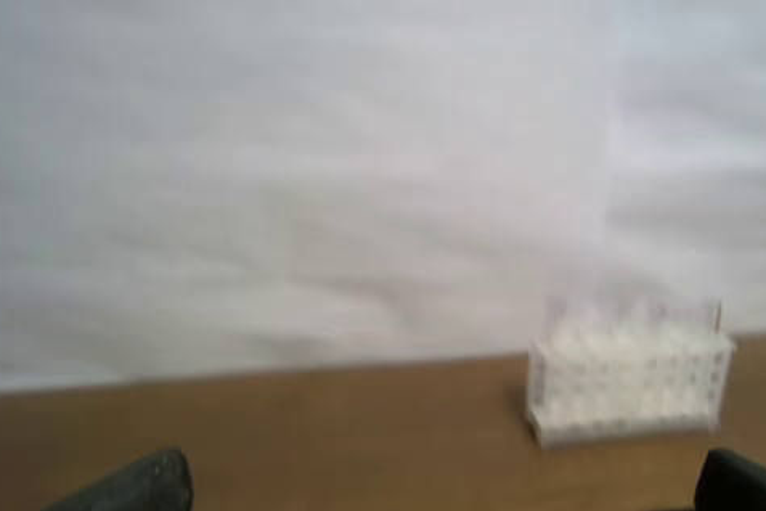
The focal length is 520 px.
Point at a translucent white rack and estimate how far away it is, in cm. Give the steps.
Pixel: (623, 380)
Edge pixels: (528, 391), (726, 370)
Apparent size = √((726 − 528)² + (391 − 370)²) = 199 px
Physical size ≈ 18.3 cm
Distance from the camera = focal length × physical size ÷ apparent size = 520 × 18.3 ÷ 199 = 47.8 cm
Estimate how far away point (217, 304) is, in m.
0.571
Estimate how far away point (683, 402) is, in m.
0.480
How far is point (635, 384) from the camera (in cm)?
46.4
